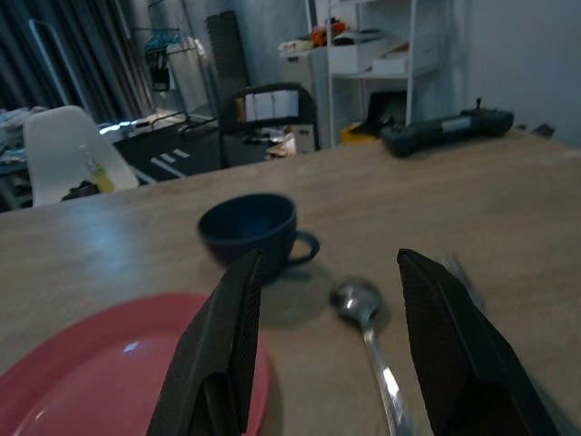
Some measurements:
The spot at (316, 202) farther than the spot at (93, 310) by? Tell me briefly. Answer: 14.3cm.
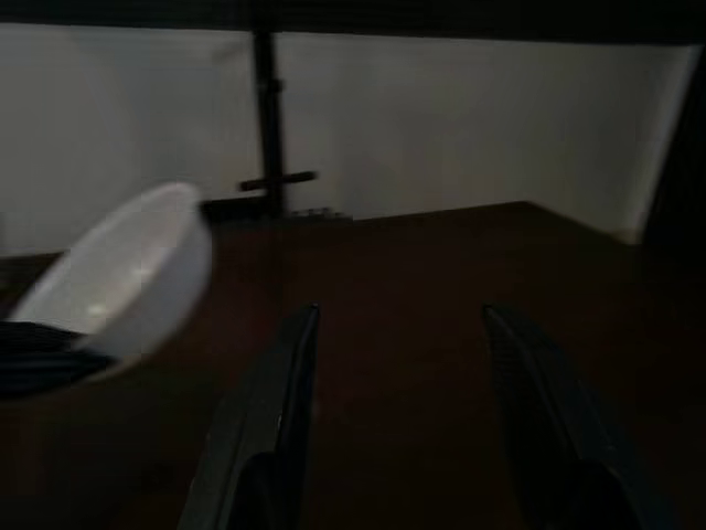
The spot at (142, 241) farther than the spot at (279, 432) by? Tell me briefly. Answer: 26.6cm.
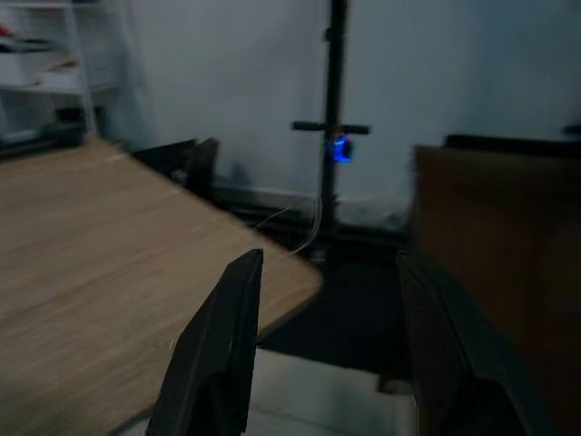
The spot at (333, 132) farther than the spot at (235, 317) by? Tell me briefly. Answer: 99.0cm.
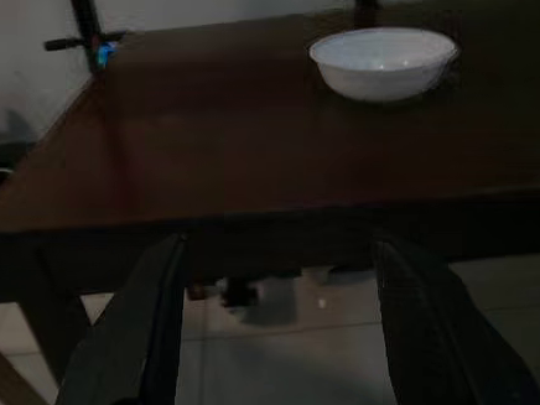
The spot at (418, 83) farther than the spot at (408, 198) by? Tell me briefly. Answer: 11.0cm.
